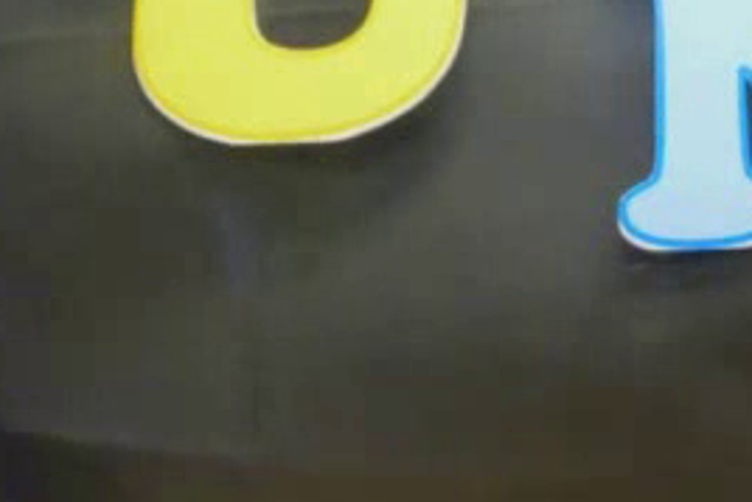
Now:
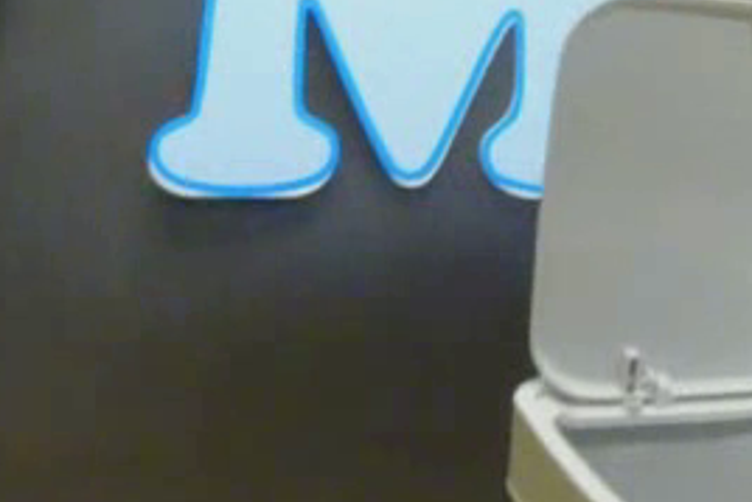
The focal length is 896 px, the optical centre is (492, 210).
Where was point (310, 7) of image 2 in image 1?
[748, 77]
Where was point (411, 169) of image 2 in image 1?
out of view
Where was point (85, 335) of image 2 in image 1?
[554, 380]
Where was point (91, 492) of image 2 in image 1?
out of view
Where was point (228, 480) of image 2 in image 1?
out of view
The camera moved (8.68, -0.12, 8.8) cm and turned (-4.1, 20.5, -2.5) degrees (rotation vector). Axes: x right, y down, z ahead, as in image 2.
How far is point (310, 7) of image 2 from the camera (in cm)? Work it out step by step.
Match in image 1: (748, 77)
Lens distortion: too large to triangulate
Depth by eye: about 61.5 cm
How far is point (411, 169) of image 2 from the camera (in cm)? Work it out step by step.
Match in image 1: out of view, so can't triangulate
Depth by eye: about 63.8 cm
